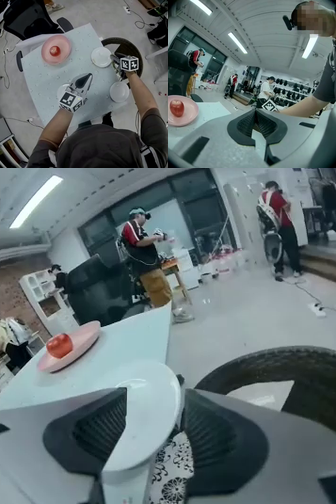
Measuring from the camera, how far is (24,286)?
210.7cm

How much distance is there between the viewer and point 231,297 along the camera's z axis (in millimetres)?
2007

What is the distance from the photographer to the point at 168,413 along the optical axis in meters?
0.147

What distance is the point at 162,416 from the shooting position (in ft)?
0.480

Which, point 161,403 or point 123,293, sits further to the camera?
point 123,293

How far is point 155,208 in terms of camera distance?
250.1cm

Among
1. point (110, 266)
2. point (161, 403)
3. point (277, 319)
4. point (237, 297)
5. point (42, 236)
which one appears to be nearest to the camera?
point (161, 403)

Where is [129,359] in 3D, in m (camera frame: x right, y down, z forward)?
(-0.073, 0.046, 0.265)

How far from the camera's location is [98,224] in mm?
2723

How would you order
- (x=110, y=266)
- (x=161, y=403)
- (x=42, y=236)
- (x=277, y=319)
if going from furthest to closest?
1. (x=42, y=236)
2. (x=277, y=319)
3. (x=110, y=266)
4. (x=161, y=403)

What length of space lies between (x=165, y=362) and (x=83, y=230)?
4.397 m

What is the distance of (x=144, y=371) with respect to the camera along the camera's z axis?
0.709 ft

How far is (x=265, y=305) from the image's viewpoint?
154.2cm

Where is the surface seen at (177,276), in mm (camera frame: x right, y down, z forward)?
(168, -981, 2240)

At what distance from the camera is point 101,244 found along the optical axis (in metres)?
3.012

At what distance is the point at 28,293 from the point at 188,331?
3.424 meters

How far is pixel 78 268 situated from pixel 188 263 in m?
2.358

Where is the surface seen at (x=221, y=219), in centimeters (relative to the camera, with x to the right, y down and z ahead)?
(130.3, -263.9, 257.8)

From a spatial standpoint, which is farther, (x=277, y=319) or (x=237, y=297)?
(x=237, y=297)

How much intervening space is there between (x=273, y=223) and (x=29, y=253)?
4994mm

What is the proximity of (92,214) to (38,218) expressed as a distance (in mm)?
1271

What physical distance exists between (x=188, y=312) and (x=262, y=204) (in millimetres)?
1940

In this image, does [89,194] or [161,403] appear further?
[89,194]
